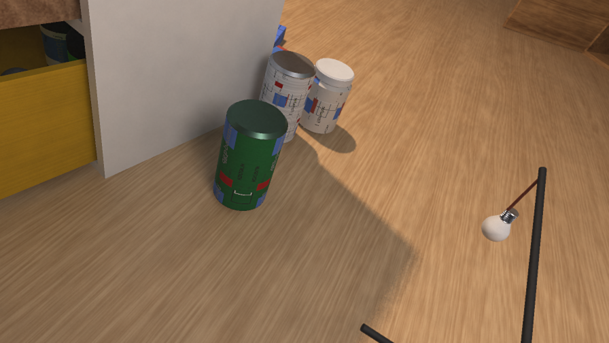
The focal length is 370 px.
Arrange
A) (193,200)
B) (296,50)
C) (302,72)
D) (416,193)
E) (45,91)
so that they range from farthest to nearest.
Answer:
(296,50) → (416,193) → (302,72) → (193,200) → (45,91)

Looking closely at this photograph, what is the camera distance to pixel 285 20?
0.907 metres

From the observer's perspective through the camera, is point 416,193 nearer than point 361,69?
Yes

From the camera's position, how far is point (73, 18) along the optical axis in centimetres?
31.5

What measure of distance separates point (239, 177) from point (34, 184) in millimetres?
207

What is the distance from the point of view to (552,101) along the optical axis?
3.436 feet

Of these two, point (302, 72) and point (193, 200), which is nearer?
point (193, 200)

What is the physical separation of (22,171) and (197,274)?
0.196 metres

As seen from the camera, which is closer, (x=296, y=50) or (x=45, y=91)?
(x=45, y=91)

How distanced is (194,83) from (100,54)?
5.14 inches

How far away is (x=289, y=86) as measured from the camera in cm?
49.0

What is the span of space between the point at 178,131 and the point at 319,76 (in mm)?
215

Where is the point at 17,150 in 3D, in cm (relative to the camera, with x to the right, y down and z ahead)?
(-26.6, -1.9, 34.6)

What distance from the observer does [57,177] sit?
0.413 m

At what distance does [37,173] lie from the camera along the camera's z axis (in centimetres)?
37.9

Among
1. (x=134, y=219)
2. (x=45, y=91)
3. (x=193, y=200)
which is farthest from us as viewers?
(x=193, y=200)

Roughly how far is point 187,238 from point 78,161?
0.148 meters

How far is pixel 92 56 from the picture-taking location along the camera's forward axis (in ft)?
1.076

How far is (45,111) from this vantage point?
345 millimetres

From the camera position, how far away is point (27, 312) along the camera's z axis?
12.32 inches

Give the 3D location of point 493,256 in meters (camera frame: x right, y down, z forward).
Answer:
(0.266, 0.119, 0.526)

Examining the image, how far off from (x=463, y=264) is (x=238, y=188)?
314 millimetres

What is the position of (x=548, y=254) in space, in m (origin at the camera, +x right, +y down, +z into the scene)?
(0.367, 0.125, 0.564)
